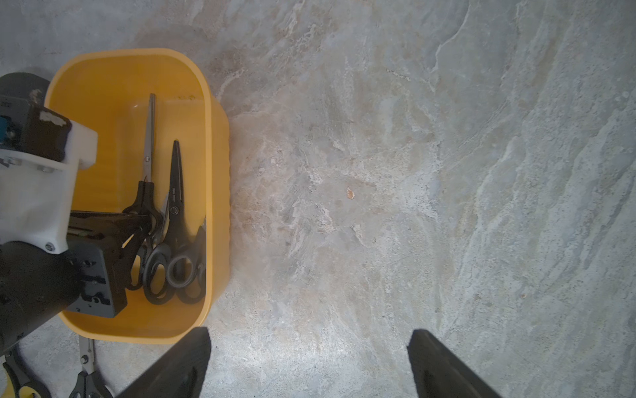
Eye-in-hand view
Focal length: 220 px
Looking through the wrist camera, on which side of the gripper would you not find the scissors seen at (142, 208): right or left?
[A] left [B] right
B
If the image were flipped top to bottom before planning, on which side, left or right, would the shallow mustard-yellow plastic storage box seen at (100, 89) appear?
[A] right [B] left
B
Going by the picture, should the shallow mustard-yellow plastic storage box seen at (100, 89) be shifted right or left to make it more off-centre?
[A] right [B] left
B
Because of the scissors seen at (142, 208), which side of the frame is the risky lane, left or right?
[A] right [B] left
B
